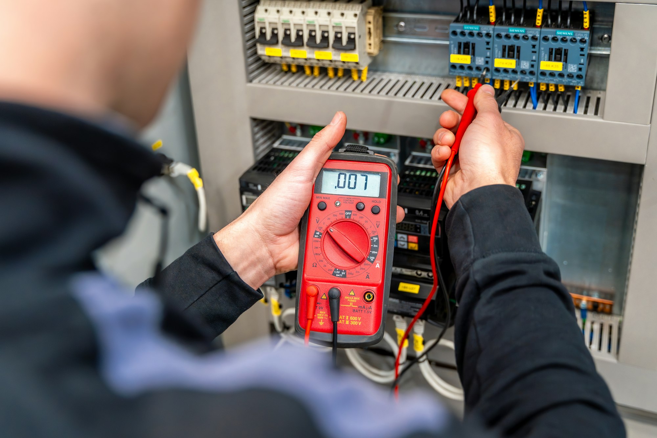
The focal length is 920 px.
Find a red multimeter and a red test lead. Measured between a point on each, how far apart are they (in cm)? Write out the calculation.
Red multimeter: pixel (348, 249), depth ≈ 92.7 cm
Red test lead: pixel (434, 222), depth ≈ 92.2 cm
Gap in the image plane ≈ 9.1 cm
Depth gap = 92.7 - 92.2 = 0.5 cm
Straight-line distance = √(gap in the image plane² + depth gap²) = √(9.1² + 0.5²) = 9.1 cm
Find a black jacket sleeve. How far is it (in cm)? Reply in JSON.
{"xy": [205, 286], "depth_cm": 88.6}
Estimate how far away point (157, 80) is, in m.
0.558
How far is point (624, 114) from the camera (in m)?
0.928
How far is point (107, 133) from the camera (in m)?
0.519
